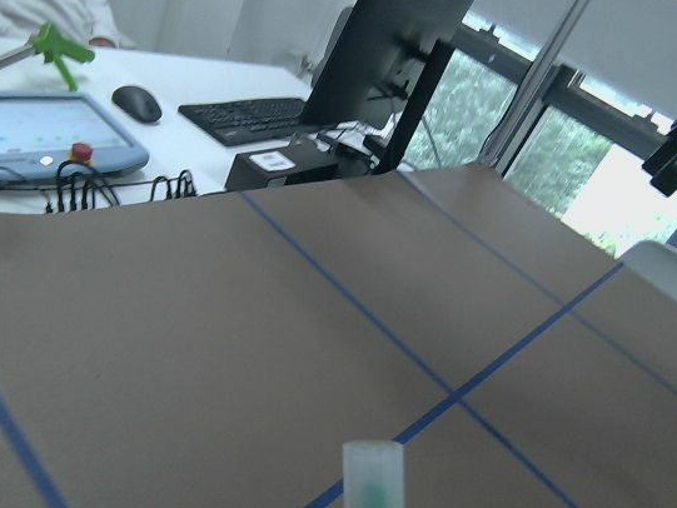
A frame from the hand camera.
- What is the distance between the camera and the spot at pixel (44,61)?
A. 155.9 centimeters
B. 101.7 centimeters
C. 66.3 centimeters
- B. 101.7 centimeters
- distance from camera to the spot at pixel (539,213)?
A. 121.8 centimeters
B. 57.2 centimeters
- A. 121.8 centimeters
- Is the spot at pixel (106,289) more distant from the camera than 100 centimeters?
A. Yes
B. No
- B. No
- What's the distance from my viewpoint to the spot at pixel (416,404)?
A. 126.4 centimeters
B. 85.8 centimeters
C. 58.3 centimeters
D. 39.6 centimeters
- C. 58.3 centimeters
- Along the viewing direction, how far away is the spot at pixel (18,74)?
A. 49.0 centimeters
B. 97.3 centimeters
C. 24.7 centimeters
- B. 97.3 centimeters
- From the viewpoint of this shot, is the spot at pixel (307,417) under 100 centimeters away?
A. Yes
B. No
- A. Yes
